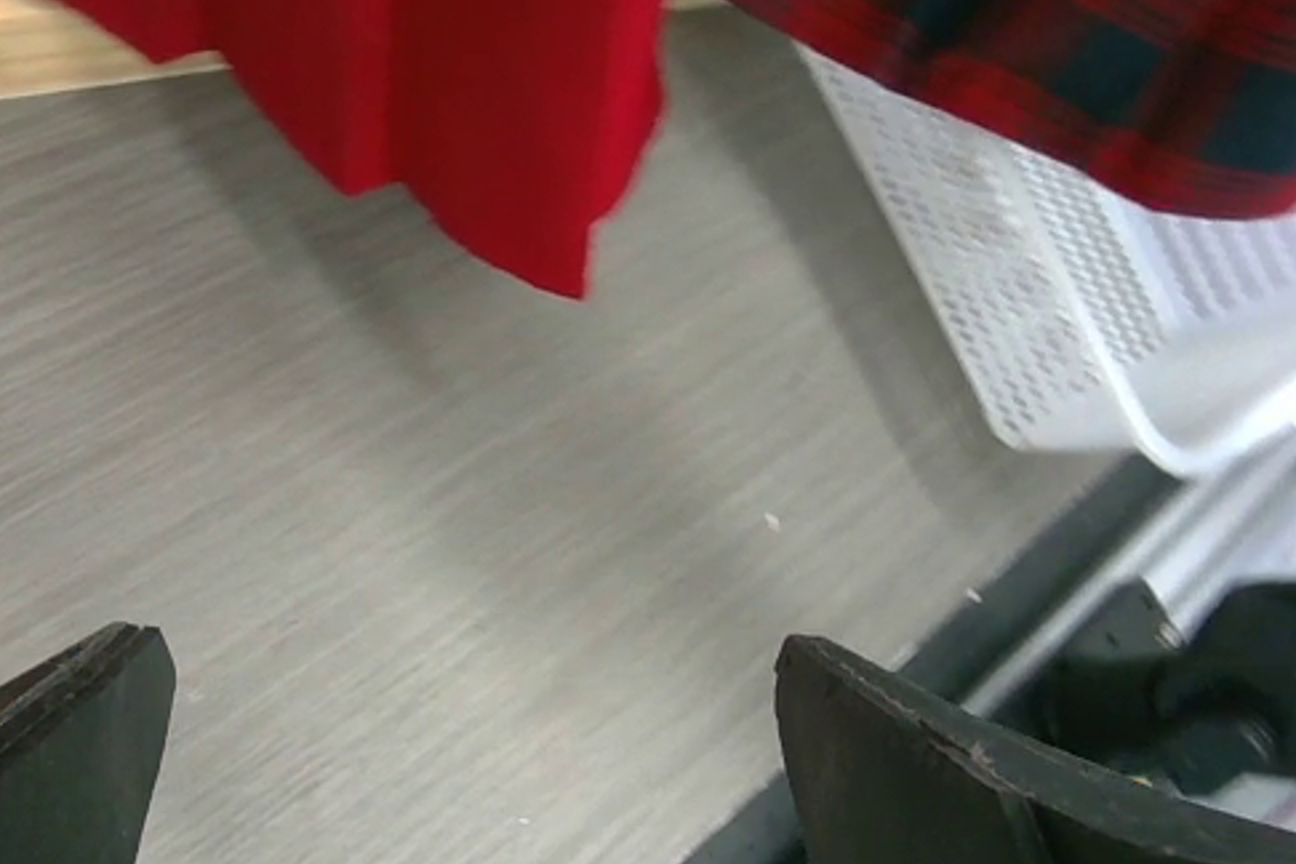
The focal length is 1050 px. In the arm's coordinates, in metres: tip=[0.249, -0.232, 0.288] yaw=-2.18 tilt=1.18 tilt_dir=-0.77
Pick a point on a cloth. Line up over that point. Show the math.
Cloth: at (1145, 30)
Going straight down, the gripper lands at: (211, 759)
Offset right in the image ~ 0.298 m
Offset up in the image ~ 0.260 m
Image right, in the arm's axes = (cos(yaw), sin(yaw)) = (cos(-2.18), sin(-2.18)) = (-0.572, -0.820)
Image up, in the arm's axes = (-sin(yaw), cos(yaw)) = (0.820, -0.572)
Move = offset right * image right + offset up * image up = 0.298 * (-0.572, -0.820) + 0.260 * (0.820, -0.572) = (0.043, -0.393) m
Target = tip + move = (0.249, -0.232) + (0.043, -0.393) = (0.292, -0.625) m
Length of the move = sqrt(0.043**2 + (-0.393)**2) = 0.395 m
Lined up before the move (within 0.02 m)? 0.395 >= 0.02, so no
